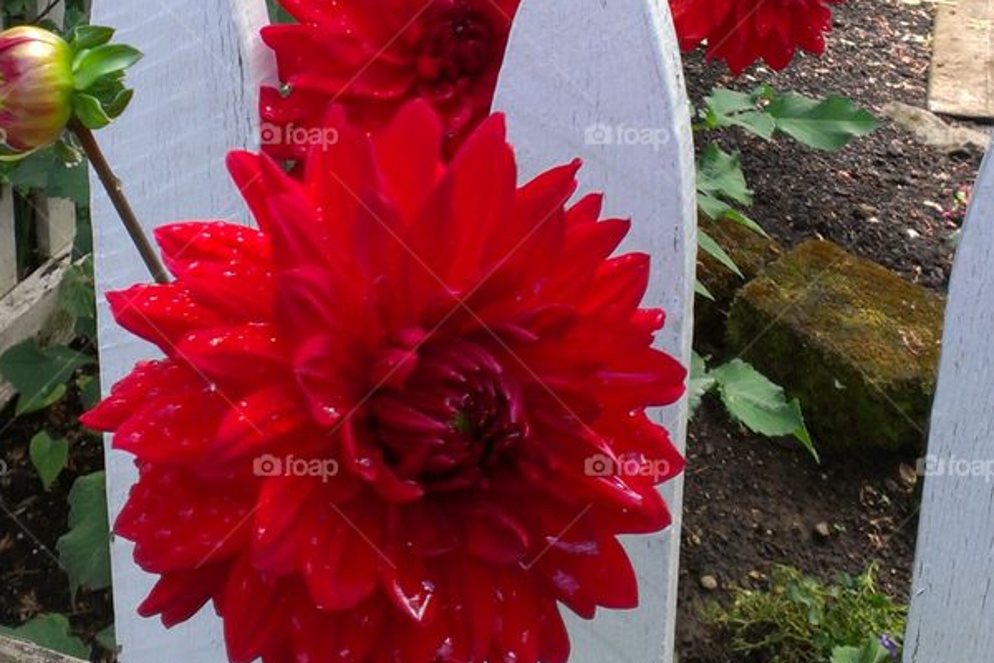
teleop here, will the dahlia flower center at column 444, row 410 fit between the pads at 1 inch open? No.
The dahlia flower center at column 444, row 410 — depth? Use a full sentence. The dahlia flower center at column 444, row 410 has a depth from the camera of 27 inches.
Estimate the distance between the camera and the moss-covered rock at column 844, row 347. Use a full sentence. Looking through the camera, the moss-covered rock at column 844, row 347 is about 72 inches away.
